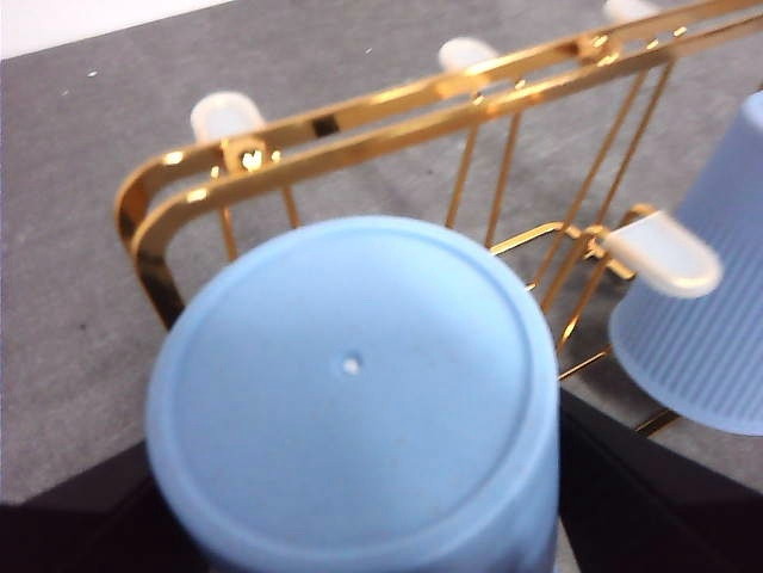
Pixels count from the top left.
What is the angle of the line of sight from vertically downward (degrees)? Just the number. 38
